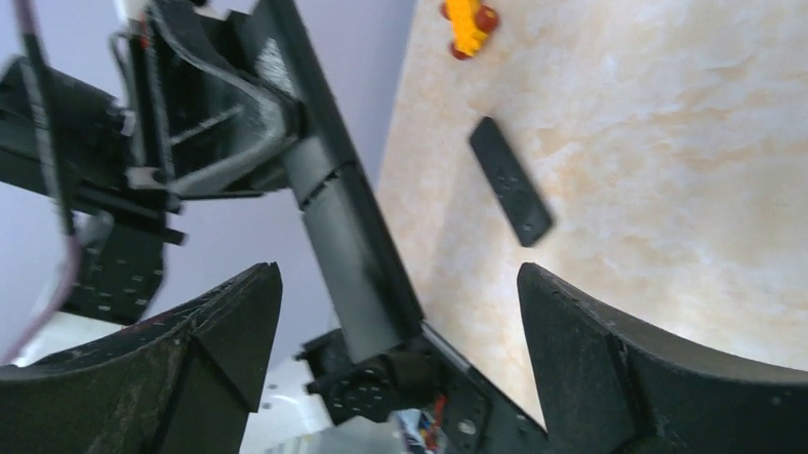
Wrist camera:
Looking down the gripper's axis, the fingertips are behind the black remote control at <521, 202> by 7.6 inches.
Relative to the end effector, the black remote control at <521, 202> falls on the right.
